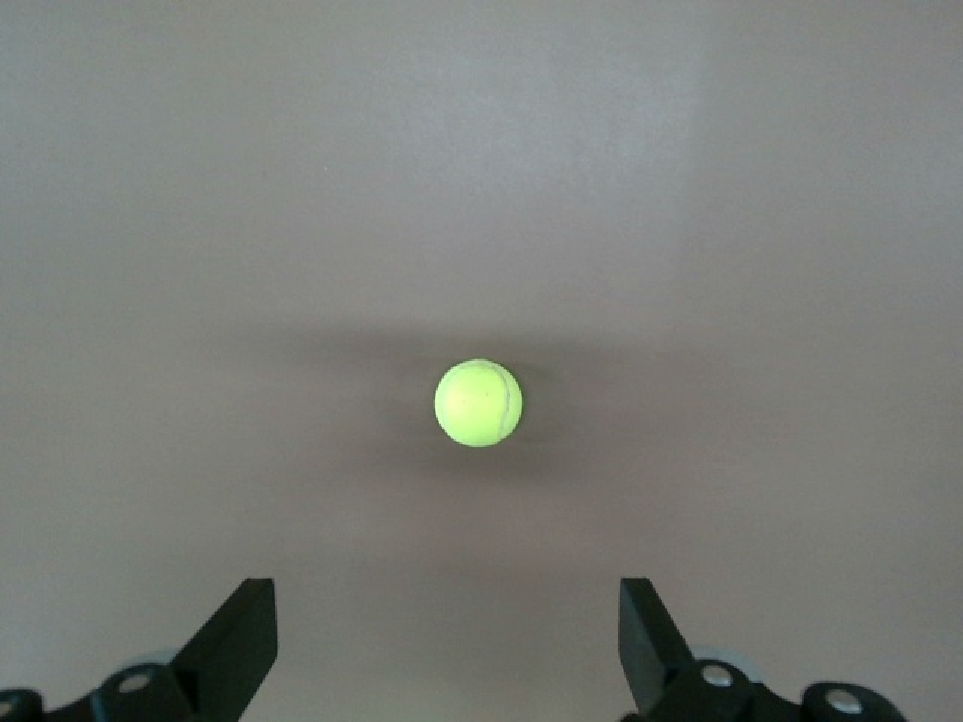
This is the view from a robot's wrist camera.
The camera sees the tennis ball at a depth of 42 cm.
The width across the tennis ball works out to 6 cm.
